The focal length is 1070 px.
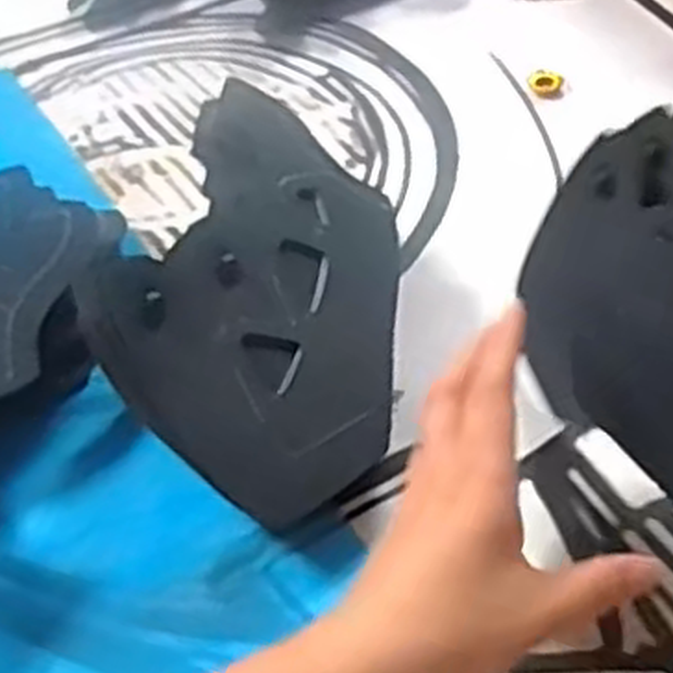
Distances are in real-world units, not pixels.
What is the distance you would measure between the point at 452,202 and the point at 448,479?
280 mm

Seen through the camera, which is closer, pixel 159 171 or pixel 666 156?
pixel 666 156

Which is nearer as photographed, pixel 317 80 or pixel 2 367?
pixel 2 367

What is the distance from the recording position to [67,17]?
0.78 meters

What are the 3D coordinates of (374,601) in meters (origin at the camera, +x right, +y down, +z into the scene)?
(0.012, 0.084, 0.336)

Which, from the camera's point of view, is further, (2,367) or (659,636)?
(2,367)

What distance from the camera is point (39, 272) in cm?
51.8

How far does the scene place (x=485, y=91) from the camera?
0.67m

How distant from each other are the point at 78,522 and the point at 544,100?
372 mm

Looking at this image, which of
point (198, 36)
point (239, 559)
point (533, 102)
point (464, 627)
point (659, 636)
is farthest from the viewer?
point (198, 36)

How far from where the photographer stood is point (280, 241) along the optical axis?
499mm

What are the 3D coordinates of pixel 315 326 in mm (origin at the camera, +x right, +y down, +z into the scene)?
(-8, -4, 481)

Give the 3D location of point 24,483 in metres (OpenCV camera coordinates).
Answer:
(-0.138, 0.067, 0.508)

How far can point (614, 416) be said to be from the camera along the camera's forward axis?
422 millimetres

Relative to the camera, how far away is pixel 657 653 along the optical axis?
0.40 m

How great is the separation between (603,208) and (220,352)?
0.552 feet

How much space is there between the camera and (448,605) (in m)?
0.33

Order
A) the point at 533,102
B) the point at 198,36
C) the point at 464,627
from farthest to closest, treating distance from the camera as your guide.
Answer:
the point at 198,36 > the point at 533,102 > the point at 464,627

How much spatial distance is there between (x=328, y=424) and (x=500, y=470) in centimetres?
11.8

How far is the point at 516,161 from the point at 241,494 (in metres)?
0.28

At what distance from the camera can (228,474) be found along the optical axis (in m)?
0.44

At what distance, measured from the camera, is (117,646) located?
1.460ft

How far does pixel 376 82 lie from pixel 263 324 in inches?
10.73
